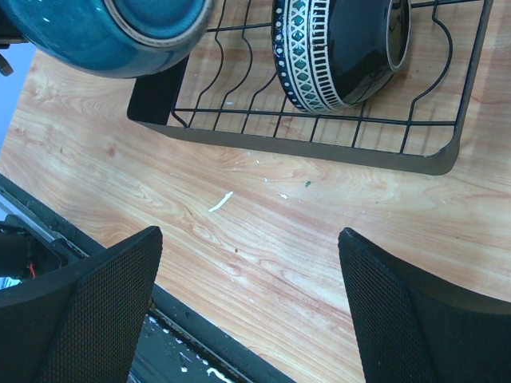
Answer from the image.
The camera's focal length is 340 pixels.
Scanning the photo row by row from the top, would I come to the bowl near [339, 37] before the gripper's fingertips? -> Yes
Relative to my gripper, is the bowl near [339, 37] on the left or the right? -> Right
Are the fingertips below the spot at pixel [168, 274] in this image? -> No
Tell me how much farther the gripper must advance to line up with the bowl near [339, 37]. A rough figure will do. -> Approximately 11 centimeters
